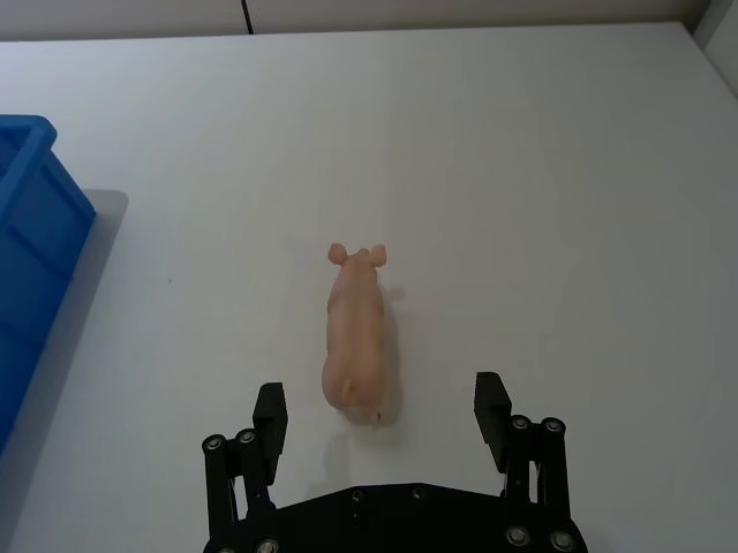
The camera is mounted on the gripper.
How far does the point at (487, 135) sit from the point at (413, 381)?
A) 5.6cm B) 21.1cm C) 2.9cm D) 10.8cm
B) 21.1cm
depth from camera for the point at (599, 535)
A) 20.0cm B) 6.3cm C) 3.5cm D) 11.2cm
A) 20.0cm
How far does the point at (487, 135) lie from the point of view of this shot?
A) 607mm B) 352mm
B) 352mm
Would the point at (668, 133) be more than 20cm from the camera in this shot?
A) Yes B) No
A) Yes
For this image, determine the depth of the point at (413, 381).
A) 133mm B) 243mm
B) 243mm
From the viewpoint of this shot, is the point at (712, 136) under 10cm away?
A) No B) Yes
A) No
